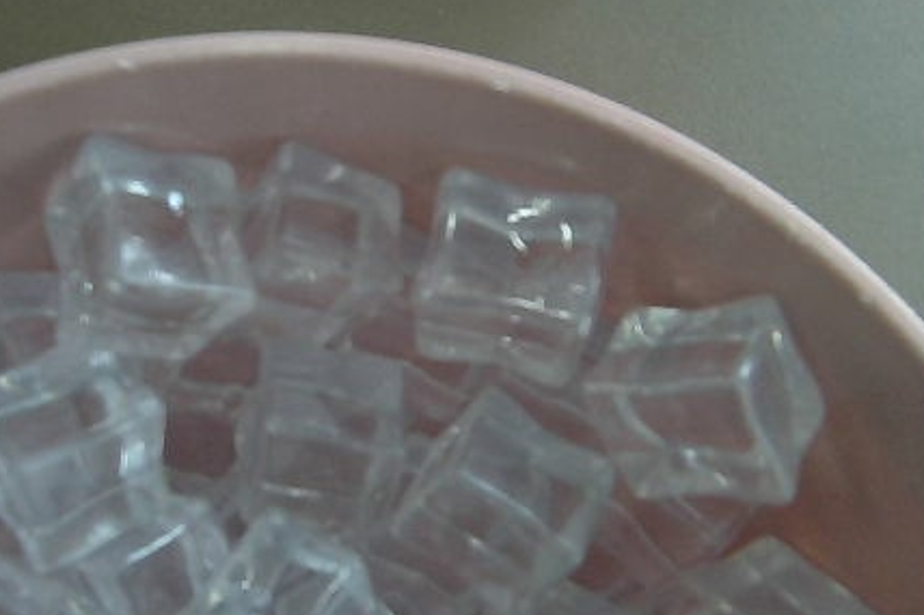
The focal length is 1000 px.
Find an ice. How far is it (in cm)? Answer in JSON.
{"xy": [707, 406], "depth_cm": 13.8}
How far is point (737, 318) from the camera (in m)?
0.136
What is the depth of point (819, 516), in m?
0.150
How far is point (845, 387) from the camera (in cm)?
13.5
